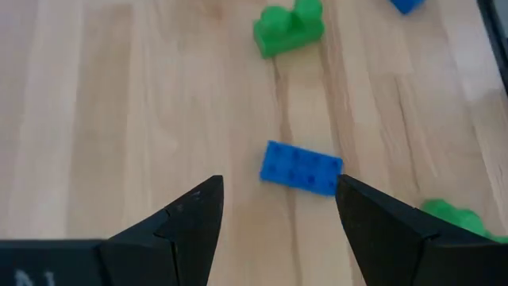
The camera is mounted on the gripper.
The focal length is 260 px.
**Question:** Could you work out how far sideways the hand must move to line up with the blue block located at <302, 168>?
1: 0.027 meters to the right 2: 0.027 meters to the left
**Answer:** 1

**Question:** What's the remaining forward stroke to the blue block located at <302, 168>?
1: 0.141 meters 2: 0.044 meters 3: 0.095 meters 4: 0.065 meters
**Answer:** 3

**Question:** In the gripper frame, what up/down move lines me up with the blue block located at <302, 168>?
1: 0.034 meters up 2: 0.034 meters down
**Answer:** 2

